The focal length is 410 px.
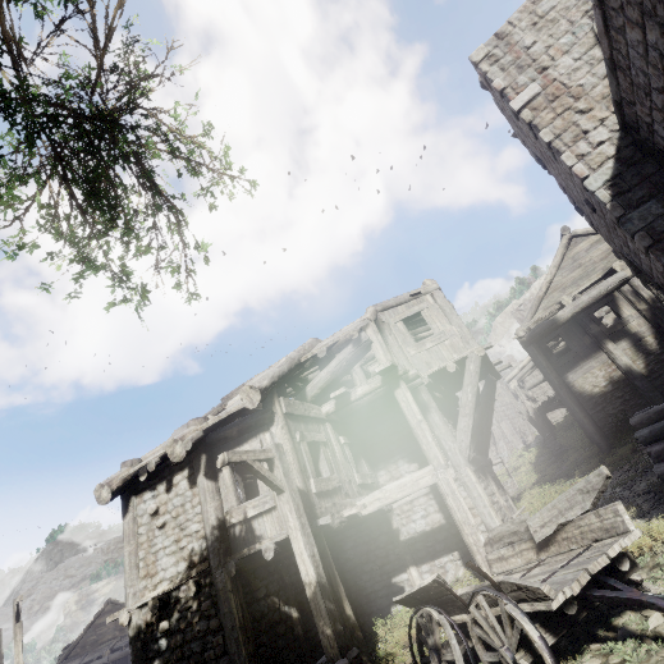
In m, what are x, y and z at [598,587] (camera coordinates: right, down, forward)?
(2.98, 2.86, 4.59)

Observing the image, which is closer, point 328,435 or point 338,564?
point 328,435

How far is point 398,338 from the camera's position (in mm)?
13958

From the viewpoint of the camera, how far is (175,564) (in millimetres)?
9608

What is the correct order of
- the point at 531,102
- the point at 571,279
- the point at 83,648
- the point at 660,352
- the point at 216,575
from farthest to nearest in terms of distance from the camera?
the point at 83,648 → the point at 571,279 → the point at 660,352 → the point at 531,102 → the point at 216,575

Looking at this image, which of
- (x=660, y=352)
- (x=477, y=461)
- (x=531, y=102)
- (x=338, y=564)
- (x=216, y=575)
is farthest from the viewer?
(x=660, y=352)

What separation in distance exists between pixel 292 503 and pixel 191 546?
12.4ft

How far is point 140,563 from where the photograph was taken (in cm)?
1008

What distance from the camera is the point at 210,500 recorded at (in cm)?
959

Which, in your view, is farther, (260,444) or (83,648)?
(83,648)

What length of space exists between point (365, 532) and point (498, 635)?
900cm

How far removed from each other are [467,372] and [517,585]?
881 cm

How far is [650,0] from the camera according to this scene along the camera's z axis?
4.71 m

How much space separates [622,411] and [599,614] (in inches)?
576

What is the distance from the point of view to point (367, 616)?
39.2 ft

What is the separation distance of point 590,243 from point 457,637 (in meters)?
18.9

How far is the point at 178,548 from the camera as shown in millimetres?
9736

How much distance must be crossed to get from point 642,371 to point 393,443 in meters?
11.8

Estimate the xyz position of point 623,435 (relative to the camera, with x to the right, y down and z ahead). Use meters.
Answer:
(11.32, 4.03, 15.84)

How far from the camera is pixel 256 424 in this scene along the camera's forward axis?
981cm

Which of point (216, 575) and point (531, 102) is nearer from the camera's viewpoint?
point (216, 575)

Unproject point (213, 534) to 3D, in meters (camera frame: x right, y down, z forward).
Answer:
(-2.67, 4.53, 9.27)

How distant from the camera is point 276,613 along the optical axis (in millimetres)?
9519
